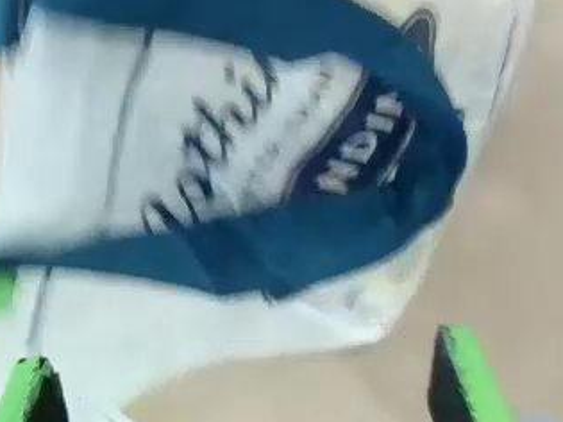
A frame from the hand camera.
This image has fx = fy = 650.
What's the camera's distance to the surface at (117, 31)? Approximately 15.3 cm
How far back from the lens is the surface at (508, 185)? Approximately 37.0 cm
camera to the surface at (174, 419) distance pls Approximately 51.6 cm
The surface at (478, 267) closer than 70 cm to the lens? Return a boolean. True
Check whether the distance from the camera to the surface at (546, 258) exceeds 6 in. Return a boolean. True
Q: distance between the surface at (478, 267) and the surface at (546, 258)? Approximately 4.3 cm
